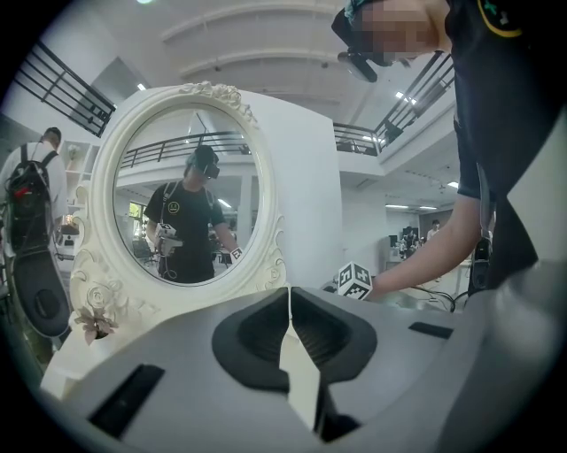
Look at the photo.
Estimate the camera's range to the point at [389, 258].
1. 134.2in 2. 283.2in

1

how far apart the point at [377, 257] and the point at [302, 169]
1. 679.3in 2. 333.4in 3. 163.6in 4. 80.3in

3

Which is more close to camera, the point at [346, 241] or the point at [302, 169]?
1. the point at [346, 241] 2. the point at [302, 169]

2

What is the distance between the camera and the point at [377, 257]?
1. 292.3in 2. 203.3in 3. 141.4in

3

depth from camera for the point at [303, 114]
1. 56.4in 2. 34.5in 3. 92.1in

2

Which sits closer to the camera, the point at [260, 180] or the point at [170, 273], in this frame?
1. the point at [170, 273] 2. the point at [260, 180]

1

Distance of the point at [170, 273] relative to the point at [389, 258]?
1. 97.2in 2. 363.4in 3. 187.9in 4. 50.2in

3

